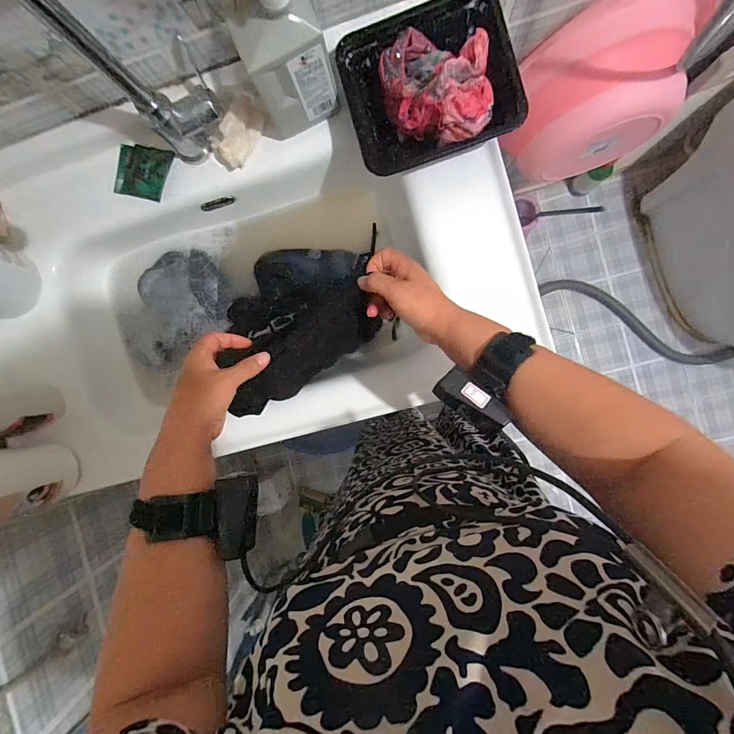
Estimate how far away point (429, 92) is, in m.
0.39
